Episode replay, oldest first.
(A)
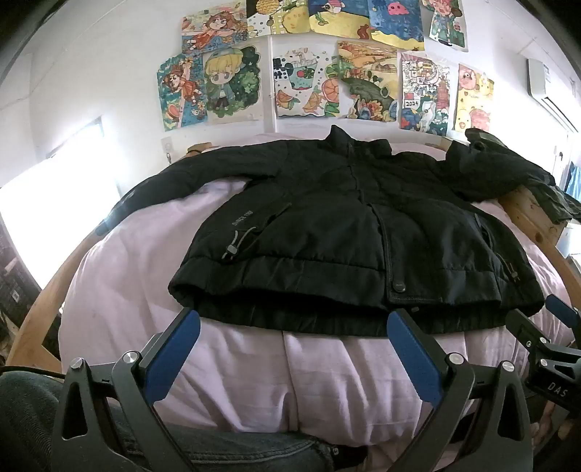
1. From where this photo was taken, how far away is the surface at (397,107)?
72.4 centimeters
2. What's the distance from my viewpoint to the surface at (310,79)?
73.0 centimeters
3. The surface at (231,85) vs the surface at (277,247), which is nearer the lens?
the surface at (277,247)
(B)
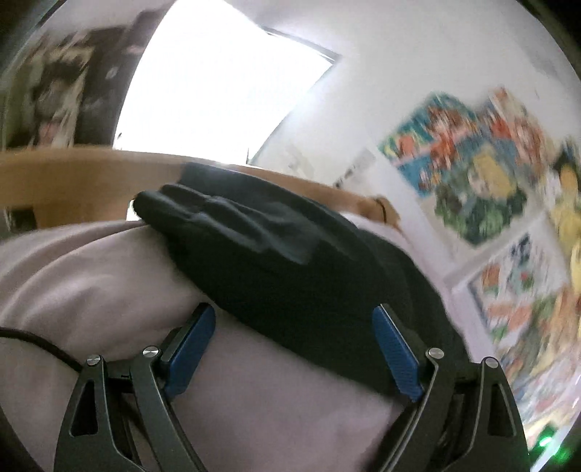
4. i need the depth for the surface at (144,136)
117.0 centimeters
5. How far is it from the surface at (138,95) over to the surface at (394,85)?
146.3 centimeters
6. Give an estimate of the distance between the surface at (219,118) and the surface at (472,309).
166.9 centimeters
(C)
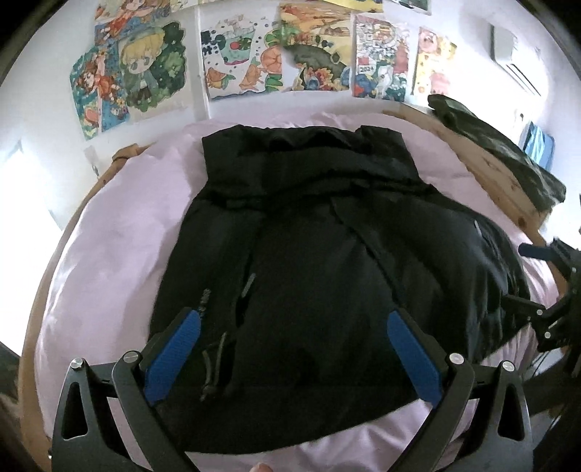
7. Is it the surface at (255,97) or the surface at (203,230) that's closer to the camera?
the surface at (203,230)
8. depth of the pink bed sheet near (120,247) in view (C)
26.3 centimeters
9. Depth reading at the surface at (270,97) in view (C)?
65.7 centimeters
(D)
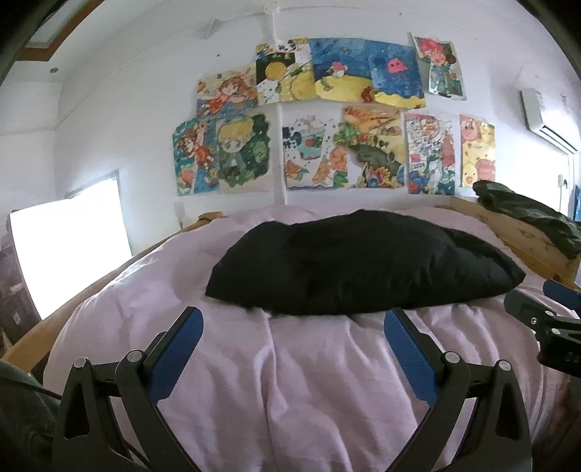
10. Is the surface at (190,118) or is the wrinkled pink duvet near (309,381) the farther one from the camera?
the surface at (190,118)
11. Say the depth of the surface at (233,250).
32.3 centimeters
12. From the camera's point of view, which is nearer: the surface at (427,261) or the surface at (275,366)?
the surface at (275,366)
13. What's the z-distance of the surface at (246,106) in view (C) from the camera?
66.2 centimeters
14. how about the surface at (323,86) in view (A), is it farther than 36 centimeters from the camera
yes
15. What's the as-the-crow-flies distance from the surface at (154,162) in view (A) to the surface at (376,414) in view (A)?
142.6 centimeters
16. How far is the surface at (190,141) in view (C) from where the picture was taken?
48.9 centimeters
